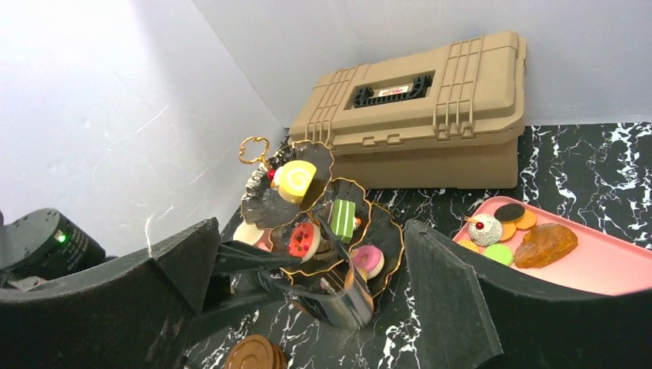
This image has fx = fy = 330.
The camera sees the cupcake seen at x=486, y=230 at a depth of 556mm.
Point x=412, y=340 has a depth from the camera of 532mm.
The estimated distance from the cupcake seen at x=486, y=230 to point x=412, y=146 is 187mm.
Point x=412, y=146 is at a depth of 581mm.
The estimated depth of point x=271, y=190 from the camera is 519mm.
